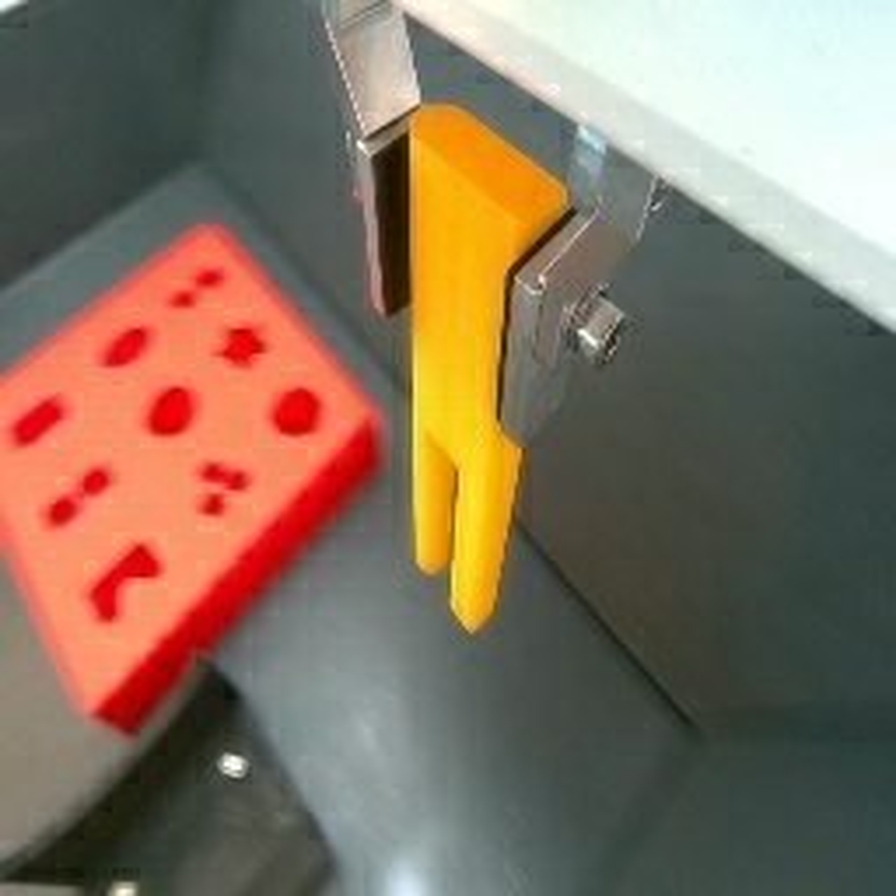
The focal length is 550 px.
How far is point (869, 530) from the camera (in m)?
0.29
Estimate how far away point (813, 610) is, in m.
0.31
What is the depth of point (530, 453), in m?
0.40
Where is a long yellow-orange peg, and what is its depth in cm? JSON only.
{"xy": [477, 204], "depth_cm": 11.2}
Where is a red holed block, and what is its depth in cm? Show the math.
Location: (162, 456)
Edge pixels: (45, 345), (257, 588)
Apparent span = sqrt((257 - 45)^2 + (588 - 345)^2) = 322 px
Actual span: about 23.5 cm
Distance from the camera = focal length * actual span / apparent span = 550 * 23.5 / 322 = 40.1 cm
